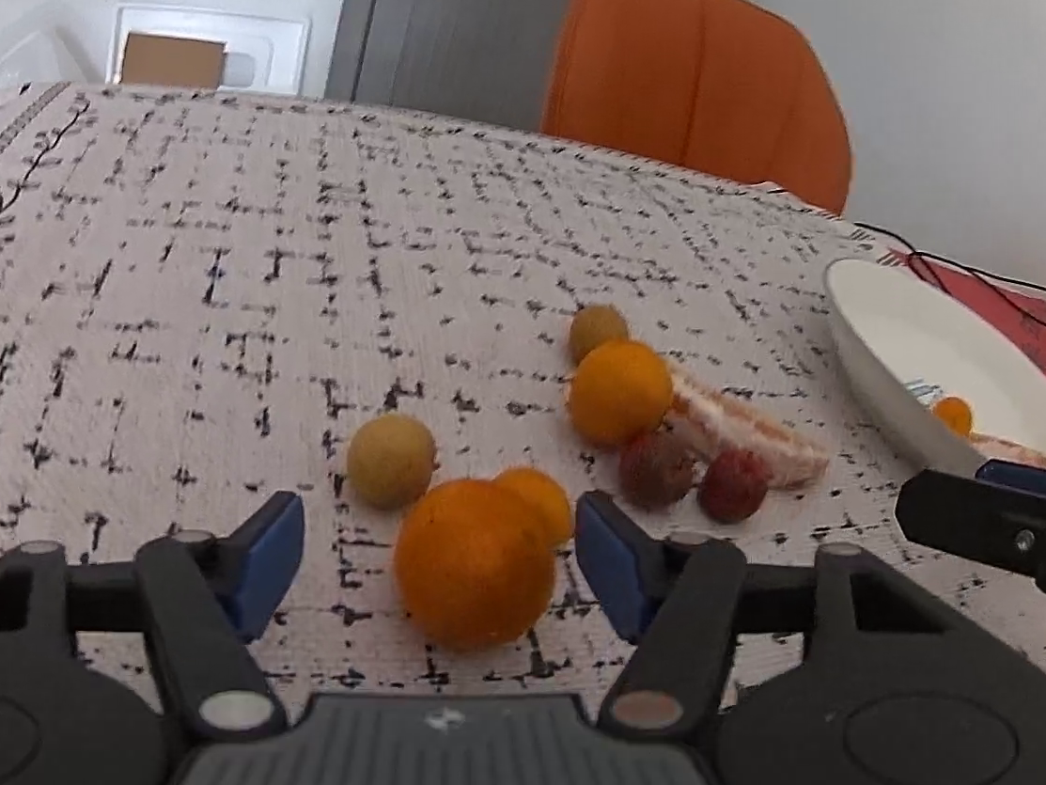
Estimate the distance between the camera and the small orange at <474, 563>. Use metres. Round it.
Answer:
0.15 m
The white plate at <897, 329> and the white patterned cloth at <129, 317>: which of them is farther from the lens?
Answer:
the white plate
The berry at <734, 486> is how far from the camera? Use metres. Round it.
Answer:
0.22 m
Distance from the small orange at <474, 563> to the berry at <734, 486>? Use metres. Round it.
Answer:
0.12 m
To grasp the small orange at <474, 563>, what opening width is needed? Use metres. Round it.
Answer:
0.04 m
